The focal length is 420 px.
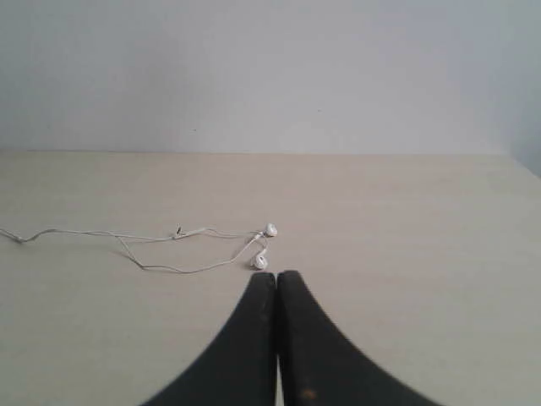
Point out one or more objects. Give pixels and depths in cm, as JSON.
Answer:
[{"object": "earbuds", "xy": [261, 261], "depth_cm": 45.6}]

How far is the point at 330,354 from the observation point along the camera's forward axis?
7.6 centimetres

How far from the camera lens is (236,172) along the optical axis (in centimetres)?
66.6

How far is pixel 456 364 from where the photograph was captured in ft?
1.132

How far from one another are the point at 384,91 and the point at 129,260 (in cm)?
46.1

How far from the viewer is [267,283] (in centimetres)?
10.8

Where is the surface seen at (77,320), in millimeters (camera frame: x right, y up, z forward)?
(-176, -123, 385)

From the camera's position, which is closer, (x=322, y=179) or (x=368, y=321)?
(x=368, y=321)

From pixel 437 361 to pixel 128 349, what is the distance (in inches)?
10.14

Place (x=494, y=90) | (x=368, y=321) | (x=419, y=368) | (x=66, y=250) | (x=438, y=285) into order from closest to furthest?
(x=419, y=368) → (x=368, y=321) → (x=438, y=285) → (x=66, y=250) → (x=494, y=90)

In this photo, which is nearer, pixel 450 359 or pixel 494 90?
pixel 450 359

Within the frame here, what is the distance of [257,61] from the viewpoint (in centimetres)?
65.4

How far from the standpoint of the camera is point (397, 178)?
65.5 centimetres

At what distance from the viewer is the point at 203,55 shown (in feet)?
2.146

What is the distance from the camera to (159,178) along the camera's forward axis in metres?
0.645

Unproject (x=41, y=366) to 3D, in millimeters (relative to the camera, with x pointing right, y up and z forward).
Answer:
(-184, -146, 340)

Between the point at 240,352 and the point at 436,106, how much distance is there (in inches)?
27.00

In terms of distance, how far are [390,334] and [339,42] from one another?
1.431ft
